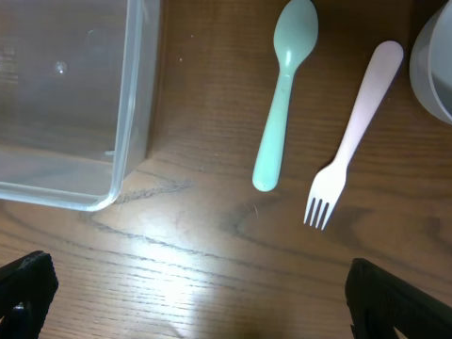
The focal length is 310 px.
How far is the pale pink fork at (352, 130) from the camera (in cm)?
24.7
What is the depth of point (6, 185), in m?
0.298
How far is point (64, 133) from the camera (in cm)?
28.2
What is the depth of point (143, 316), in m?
0.307
